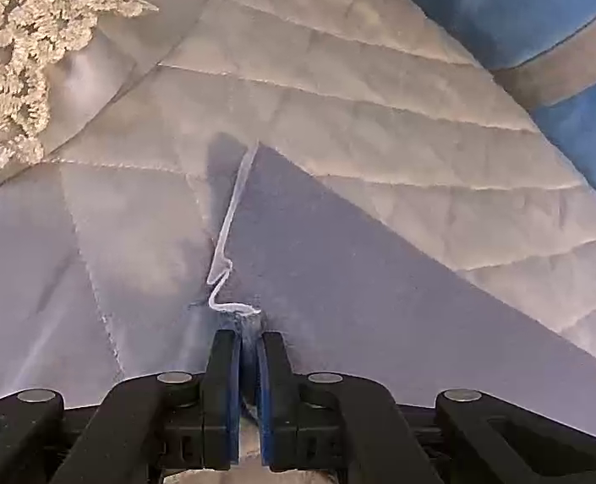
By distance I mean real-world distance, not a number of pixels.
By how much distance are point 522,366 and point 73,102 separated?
7.58 inches

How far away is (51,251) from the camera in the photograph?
145 millimetres

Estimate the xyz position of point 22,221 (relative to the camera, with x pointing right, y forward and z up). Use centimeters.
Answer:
(-6.7, 14.3, 0.4)

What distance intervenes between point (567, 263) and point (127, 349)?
28.9cm

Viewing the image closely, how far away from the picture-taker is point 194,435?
0.323 feet

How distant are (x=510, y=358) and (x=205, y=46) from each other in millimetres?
168

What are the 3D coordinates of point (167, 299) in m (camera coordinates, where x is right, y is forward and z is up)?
(-0.034, 0.163, -0.015)

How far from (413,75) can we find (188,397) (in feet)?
0.864

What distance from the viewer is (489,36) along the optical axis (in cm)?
38.0

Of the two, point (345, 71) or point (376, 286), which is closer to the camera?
point (376, 286)

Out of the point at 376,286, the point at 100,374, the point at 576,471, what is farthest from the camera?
the point at 376,286

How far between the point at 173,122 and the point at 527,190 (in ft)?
0.798

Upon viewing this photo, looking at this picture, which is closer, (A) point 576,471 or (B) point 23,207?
(A) point 576,471

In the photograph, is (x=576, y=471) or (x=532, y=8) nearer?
(x=576, y=471)

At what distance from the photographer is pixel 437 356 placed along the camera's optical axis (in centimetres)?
21.2

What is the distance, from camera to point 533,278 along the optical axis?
0.316 m

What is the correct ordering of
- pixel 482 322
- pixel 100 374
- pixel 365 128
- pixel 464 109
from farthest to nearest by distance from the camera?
pixel 464 109 > pixel 365 128 > pixel 482 322 > pixel 100 374

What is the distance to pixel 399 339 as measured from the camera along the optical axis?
205 mm

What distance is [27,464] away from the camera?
78mm

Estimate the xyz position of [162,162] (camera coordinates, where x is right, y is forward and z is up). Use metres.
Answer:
(-0.040, 0.185, 0.024)

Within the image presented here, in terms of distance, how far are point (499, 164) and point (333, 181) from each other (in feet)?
0.500

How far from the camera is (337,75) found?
0.916 ft

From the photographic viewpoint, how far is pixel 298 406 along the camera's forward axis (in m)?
0.108
